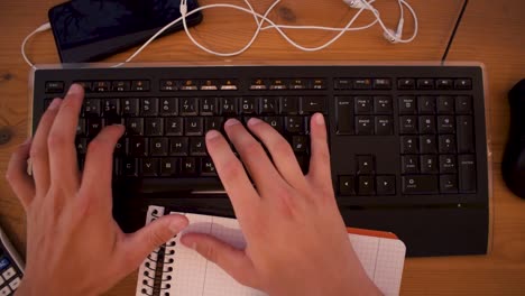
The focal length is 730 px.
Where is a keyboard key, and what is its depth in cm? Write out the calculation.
Location: (467, 173)
Edge pixels: (466, 155), (468, 192)
Size in the image = sqrt((468 - 466)^2 + (192 - 155)^2) = 37 px
Real size ≈ 3.6 cm
Distance from the camera = focal length * real size / size in the image = 730 * 3.6 / 37 = 71.0 cm
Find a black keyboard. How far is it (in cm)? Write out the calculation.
Location: (362, 113)
Edge pixels: (33, 110), (484, 160)
Size in the image = sqrt((484 - 33)^2 + (160 - 110)^2) = 454 px
Real size ≈ 44.2 cm
Distance from the camera = focal length * real size / size in the image = 730 * 44.2 / 454 = 71.1 cm
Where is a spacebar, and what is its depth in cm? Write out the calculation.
Location: (180, 185)
Edge pixels: (136, 184), (221, 185)
Size in the image = sqrt((221 - 136)^2 + (185 - 184)^2) = 85 px
Real size ≈ 8.2 cm
Distance from the camera = focal length * real size / size in the image = 730 * 8.2 / 85 = 70.4 cm
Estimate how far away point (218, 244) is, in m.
0.67
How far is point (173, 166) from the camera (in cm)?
69.9
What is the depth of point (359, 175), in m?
0.71
